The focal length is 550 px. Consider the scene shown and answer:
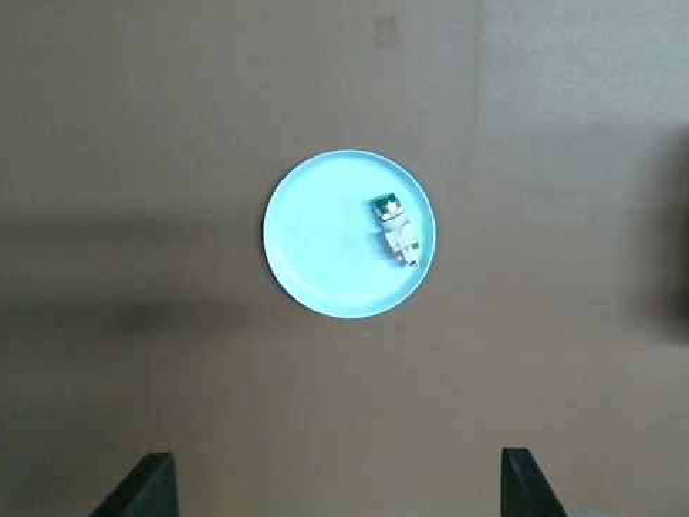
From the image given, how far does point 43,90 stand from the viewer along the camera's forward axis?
1.924 ft

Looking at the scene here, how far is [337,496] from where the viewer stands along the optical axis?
0.69 meters

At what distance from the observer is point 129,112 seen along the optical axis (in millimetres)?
587

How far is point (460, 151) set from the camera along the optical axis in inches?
22.81

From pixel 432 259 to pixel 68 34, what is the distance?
1.456 feet

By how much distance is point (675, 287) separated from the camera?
1.980 feet

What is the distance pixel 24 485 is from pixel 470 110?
27.60 inches

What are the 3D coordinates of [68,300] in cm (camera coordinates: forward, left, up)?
(64.3, 31.3, -4.8)

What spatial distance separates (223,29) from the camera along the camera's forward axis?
1.844ft

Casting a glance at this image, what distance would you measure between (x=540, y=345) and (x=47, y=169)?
0.58m

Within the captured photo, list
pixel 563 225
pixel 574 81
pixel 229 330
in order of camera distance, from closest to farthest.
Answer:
pixel 574 81 → pixel 563 225 → pixel 229 330

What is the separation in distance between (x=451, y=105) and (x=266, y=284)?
281mm

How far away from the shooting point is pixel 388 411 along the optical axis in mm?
659

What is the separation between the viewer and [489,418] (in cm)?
65.4

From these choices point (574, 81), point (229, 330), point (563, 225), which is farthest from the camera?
point (229, 330)

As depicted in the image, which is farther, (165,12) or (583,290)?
(583,290)

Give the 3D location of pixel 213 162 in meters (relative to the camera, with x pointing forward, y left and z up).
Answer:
(0.596, 0.139, 0.103)

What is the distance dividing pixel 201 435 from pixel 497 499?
377 mm

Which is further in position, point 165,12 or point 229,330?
point 229,330

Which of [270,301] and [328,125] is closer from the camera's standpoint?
[328,125]

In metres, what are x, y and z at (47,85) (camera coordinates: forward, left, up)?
(0.585, 0.308, 0.180)

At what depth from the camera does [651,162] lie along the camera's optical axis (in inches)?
22.50

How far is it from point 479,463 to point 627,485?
191 mm
